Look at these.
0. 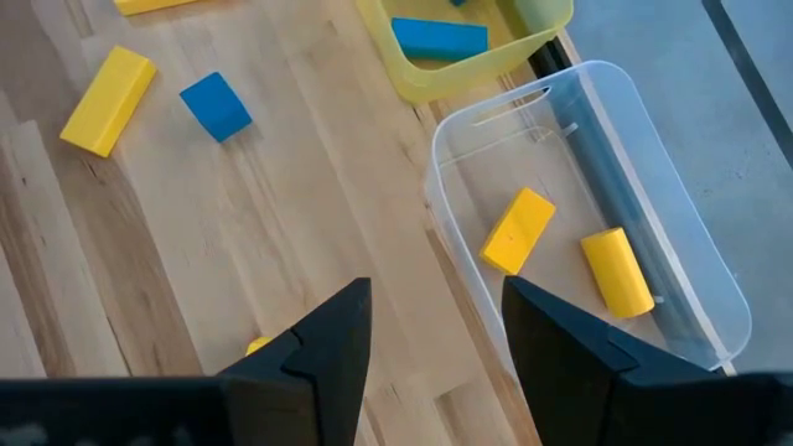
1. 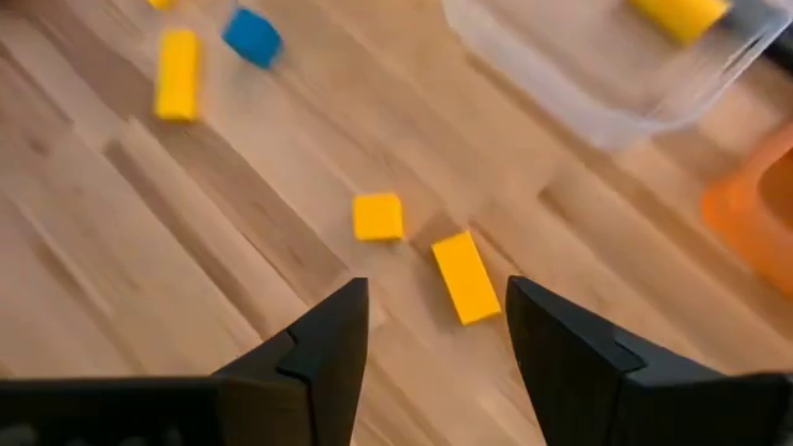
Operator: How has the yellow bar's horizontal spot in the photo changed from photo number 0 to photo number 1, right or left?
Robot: left
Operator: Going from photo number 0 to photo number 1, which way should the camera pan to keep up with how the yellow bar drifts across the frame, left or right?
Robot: left
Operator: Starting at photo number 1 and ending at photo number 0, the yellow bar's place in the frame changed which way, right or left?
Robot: right
